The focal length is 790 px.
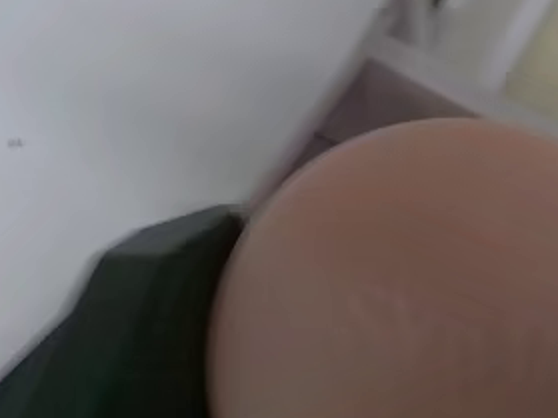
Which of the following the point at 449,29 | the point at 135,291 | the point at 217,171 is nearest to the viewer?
the point at 135,291

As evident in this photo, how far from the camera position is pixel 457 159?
88 millimetres

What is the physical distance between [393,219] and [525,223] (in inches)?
0.56

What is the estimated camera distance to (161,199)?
114mm

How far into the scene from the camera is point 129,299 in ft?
0.255

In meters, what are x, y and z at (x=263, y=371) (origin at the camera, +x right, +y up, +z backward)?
(-0.001, -0.017, -0.083)

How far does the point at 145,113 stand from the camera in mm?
120

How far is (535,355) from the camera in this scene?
0.077 m

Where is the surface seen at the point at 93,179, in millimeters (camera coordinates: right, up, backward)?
(-26, 4, -117)

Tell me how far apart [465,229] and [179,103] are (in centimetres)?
5.4

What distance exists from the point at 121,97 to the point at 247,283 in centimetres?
4.7

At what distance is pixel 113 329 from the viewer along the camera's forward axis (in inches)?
2.90

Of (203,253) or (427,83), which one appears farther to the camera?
(427,83)

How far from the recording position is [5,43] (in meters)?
0.129

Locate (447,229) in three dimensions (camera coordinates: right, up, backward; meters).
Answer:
(0.018, -0.002, -0.083)

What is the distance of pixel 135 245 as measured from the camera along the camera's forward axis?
0.088 meters

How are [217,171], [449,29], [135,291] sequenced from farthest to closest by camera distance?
[449,29]
[217,171]
[135,291]

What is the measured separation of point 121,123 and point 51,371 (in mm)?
56

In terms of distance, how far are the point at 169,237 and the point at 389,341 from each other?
28mm

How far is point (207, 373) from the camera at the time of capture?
8.9cm

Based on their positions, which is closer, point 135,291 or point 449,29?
point 135,291

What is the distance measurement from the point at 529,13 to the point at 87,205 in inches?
7.17

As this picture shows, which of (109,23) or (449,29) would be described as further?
(449,29)
